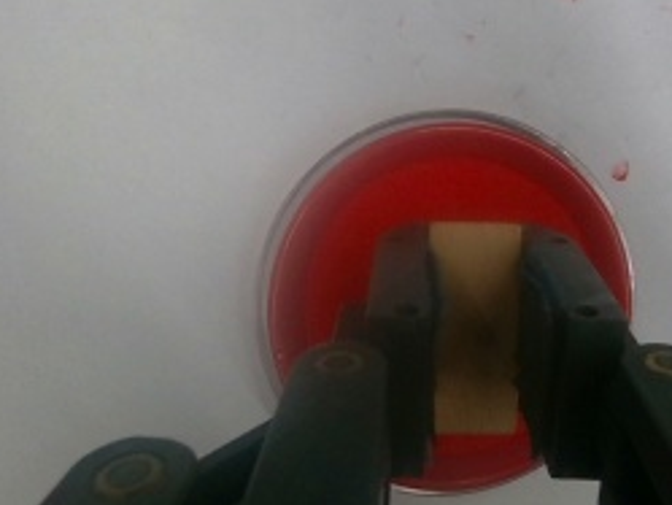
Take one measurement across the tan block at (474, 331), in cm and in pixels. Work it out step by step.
Actual size ≈ 3.6 cm
Edge pixels: (474, 222), (474, 436)
Apparent size = 436 - 222 = 214 px
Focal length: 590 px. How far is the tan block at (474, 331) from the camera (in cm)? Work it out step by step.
Depth = focal length * actual size / apparent size = 590 * 3.6 / 214 = 9.9 cm
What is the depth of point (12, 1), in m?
0.114
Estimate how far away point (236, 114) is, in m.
0.124
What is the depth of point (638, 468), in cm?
6.9
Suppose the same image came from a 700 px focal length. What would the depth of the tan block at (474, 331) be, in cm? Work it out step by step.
Depth = focal length * actual size / apparent size = 700 * 3.6 / 214 = 11.8 cm
